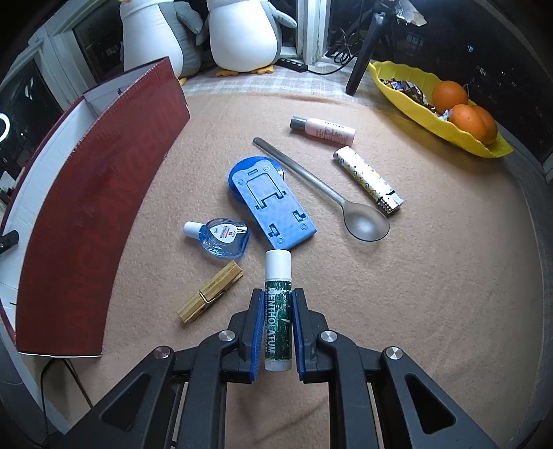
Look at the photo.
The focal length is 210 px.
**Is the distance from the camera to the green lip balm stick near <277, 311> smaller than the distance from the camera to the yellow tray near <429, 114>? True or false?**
True.

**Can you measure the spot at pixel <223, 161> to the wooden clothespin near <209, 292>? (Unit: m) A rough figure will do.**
0.13 meters.

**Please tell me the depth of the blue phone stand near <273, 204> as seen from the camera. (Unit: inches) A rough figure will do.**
7 inches.

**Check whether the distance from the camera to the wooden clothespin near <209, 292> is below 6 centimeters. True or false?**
False.

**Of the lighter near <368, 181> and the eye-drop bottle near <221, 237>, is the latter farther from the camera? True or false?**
False.

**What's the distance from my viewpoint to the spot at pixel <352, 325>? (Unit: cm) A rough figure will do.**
14 centimeters.

